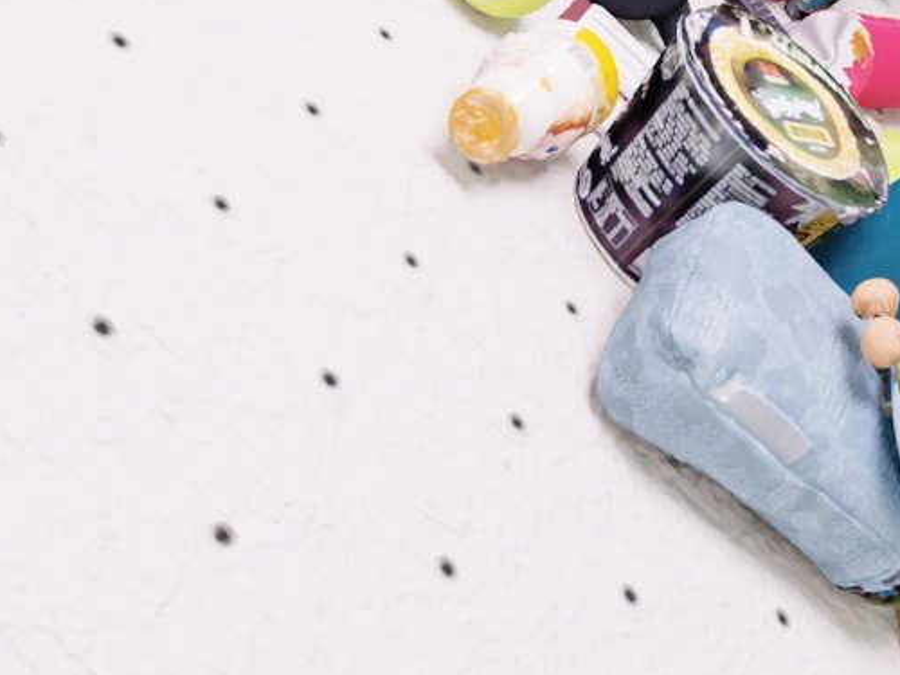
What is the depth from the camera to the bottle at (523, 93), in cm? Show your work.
Edges: (451, 103), (616, 103)
Physical size across the line of sight ≈ 8.0 cm
Size in pixels = 616 - 451 = 165 px
Focal length ≈ 1650 px
Depth = focal length × physical size / size in pixels = 1650 × 8.0 / 165 = 80.0 cm
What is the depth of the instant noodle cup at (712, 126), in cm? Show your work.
Edges: (575, 181), (888, 181)
Physical size across the line of sight ≈ 15.8 cm
Size in pixels = 888 - 575 = 313 px
Depth = focal length × physical size / size in pixels = 1650 × 15.8 / 313 = 83.3 cm
